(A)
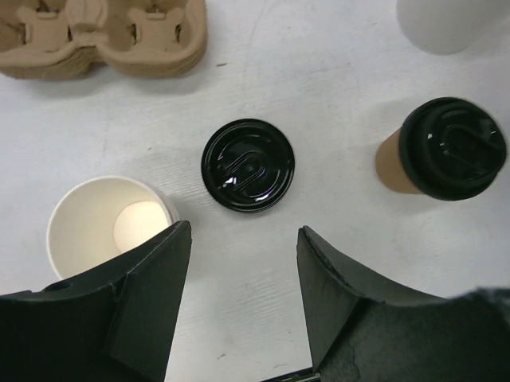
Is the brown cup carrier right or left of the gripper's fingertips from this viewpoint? left
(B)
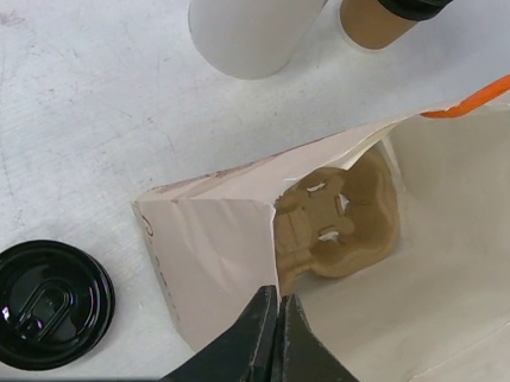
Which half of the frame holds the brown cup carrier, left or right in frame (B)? right
